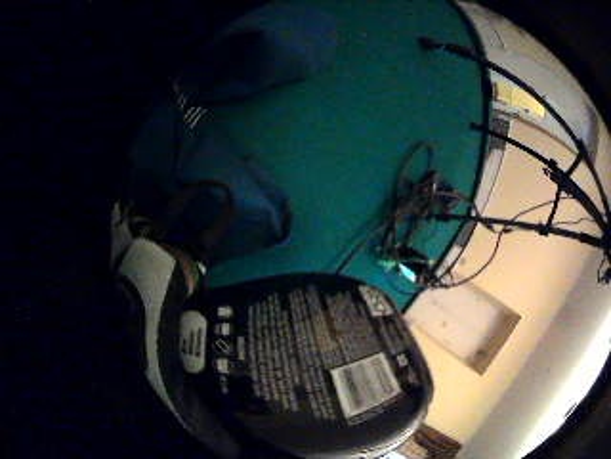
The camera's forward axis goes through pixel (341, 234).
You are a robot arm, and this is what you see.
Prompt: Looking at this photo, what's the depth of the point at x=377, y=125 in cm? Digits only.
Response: 18.3

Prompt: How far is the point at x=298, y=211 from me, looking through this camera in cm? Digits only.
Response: 18.7

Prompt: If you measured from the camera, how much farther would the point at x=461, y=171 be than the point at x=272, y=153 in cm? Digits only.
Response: 32.5

